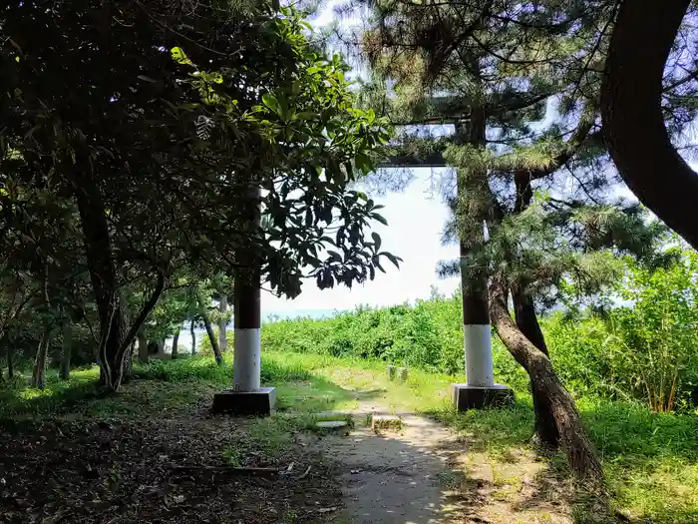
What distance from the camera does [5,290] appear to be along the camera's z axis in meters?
3.58

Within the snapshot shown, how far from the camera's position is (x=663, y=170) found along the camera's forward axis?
154cm

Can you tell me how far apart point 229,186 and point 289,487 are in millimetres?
2001

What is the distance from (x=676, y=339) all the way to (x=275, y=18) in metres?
4.72

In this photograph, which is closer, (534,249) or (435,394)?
(534,249)

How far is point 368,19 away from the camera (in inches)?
113

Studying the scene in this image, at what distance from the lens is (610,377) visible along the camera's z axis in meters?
5.64

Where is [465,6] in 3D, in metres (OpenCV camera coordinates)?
(0.57, -1.26, 2.47)

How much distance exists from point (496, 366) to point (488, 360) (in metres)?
1.50

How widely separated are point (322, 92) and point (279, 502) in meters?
2.41

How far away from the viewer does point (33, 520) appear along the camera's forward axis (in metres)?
2.38

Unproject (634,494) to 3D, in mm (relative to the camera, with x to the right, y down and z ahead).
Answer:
(1660, 1350, 2902)

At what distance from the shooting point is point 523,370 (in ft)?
22.1

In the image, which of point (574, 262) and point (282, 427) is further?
point (282, 427)

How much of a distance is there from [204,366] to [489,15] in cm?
764

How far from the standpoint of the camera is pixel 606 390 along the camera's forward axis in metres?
5.63

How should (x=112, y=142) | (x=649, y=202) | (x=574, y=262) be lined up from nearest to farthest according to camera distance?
(x=649, y=202) → (x=112, y=142) → (x=574, y=262)

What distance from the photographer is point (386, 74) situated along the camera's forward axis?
3227 millimetres

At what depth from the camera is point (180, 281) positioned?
20.8ft

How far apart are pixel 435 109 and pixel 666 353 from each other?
334cm

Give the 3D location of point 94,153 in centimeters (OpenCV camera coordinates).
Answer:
(-120, -51, 235)

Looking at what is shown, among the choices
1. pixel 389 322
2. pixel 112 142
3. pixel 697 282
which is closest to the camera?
pixel 112 142
